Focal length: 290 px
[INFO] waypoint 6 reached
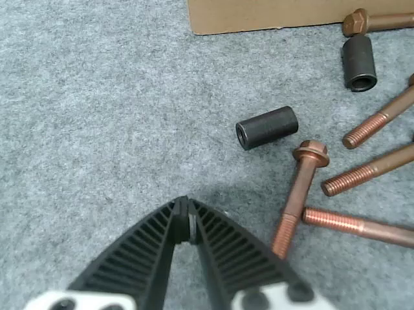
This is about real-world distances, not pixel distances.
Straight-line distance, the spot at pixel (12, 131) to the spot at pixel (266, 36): 19.4 cm.
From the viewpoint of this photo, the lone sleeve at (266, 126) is 17.2 cm away.
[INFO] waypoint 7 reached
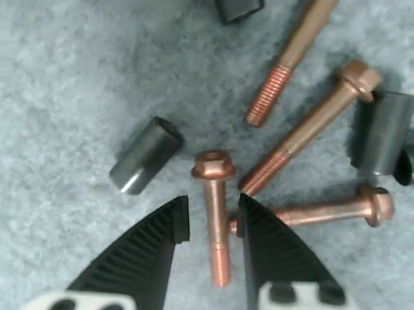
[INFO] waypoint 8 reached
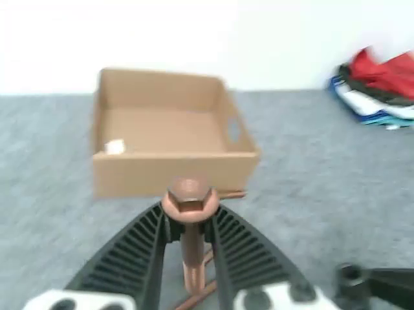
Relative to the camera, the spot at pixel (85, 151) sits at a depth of 39.0 cm.
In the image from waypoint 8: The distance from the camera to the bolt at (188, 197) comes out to 10.5 cm.
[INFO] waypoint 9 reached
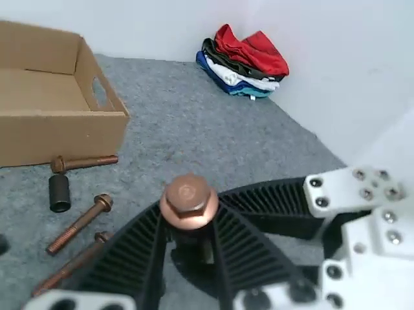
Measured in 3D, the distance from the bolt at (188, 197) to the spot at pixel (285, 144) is 52.4 cm.
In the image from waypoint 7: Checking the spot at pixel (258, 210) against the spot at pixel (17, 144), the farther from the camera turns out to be the spot at pixel (17, 144).
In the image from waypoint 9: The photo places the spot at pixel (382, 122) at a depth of 58.7 cm.
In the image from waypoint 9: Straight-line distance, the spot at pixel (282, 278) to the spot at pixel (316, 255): 35.2 cm.
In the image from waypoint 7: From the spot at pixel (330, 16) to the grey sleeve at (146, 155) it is 9.8 cm.
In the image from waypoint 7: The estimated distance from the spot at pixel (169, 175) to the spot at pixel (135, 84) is 4.7 cm.
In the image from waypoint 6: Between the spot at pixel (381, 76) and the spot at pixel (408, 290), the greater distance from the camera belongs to the spot at pixel (381, 76).
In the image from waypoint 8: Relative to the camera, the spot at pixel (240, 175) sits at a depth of 36.2 cm.
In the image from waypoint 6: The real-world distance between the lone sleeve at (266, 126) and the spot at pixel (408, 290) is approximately 11.1 cm.
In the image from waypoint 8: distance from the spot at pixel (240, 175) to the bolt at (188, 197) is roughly 26.2 cm
